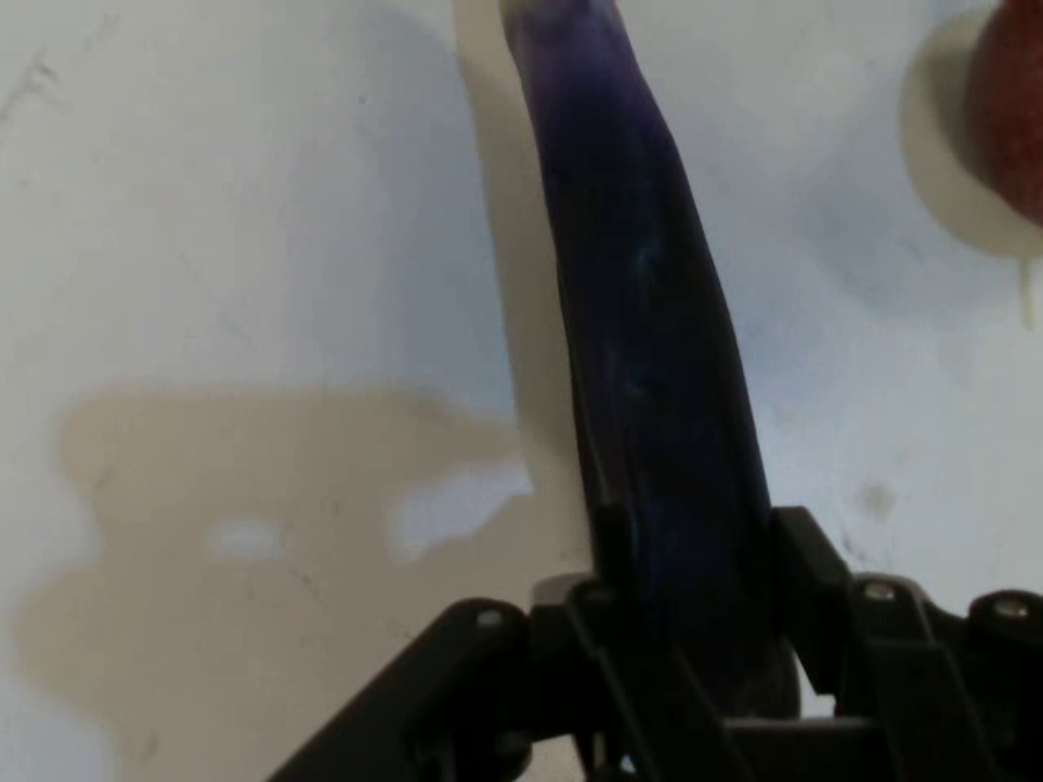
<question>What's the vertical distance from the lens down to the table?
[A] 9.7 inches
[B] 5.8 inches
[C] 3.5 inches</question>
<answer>[A] 9.7 inches</answer>
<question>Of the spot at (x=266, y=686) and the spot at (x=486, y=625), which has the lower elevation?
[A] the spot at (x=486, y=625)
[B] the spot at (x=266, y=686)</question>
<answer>[B] the spot at (x=266, y=686)</answer>
